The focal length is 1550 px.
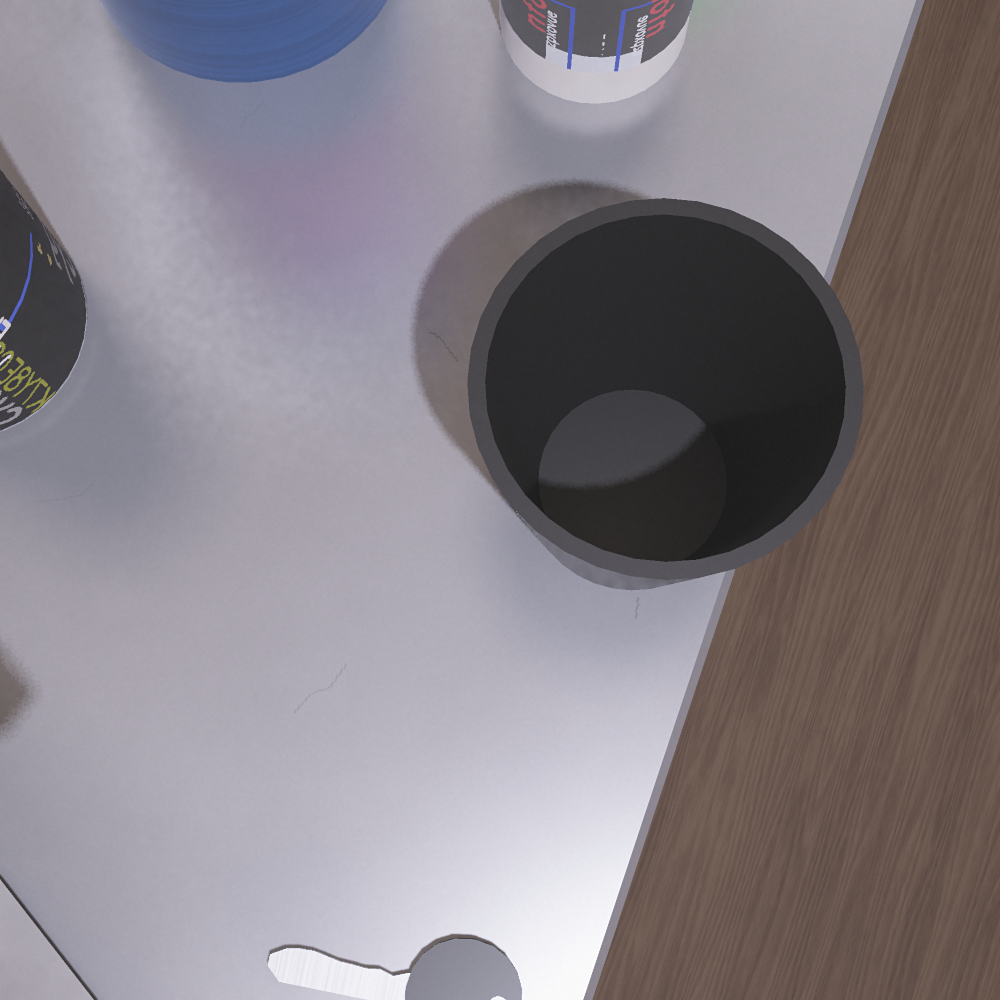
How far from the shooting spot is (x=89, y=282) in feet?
1.145

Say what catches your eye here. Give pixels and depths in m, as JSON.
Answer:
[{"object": "cup", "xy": [664, 391], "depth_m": 0.336}]

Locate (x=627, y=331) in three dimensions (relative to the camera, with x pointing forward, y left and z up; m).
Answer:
(0.310, -0.026, 0.034)

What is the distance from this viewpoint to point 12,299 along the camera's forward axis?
298 millimetres

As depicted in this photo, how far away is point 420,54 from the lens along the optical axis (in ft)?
1.179

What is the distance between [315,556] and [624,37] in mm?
129

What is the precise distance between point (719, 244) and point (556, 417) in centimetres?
7.1

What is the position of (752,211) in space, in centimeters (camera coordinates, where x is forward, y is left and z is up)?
(35.1, -5.7, 6.5)

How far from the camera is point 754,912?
995 millimetres

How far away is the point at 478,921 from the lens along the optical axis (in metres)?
0.320

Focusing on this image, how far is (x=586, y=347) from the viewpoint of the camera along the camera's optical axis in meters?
0.311

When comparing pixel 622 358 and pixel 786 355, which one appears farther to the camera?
pixel 622 358

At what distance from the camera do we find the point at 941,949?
0.989 meters

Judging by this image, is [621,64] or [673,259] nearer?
[673,259]

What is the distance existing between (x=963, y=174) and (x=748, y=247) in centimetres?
89.4

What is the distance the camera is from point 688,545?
33.1 centimetres

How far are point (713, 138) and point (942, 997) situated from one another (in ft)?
2.557
